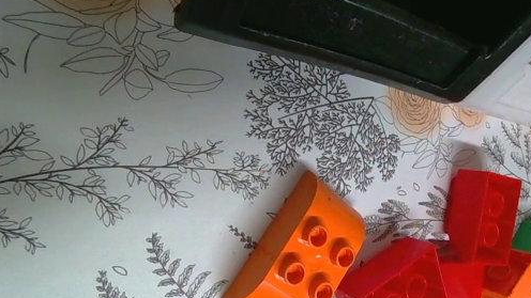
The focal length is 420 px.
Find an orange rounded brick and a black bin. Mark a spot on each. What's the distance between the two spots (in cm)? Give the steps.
Orange rounded brick: pixel (297, 255), depth: about 15.6 cm
Black bin: pixel (303, 30), depth: about 13.1 cm
Offset across the image: about 7.5 cm
Depth offset = 15.6 - 13.1 = 2.5 cm
Distance = sqrt(offset across the image^2 + depth offset^2) = sqrt(7.5^2 + 2.5^2) = 7.9 cm
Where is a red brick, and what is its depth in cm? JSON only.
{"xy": [398, 292], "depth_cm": 18.8}
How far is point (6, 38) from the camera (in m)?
0.117
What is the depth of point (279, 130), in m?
0.168
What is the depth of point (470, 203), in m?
0.213
